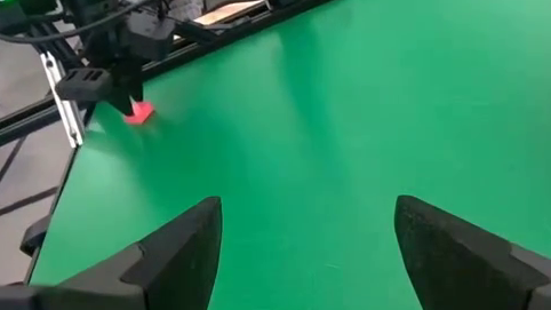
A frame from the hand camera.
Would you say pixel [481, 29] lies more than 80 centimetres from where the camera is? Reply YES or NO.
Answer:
NO
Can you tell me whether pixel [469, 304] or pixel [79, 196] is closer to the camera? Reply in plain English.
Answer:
Pixel [469, 304] is in front.
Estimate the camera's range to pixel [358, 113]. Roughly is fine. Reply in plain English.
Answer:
Around 36 centimetres.
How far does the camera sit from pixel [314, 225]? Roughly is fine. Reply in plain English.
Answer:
Roughly 29 centimetres.
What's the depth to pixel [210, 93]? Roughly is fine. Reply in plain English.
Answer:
Looks like 49 centimetres.
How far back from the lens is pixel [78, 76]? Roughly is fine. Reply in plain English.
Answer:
Looks like 39 centimetres.
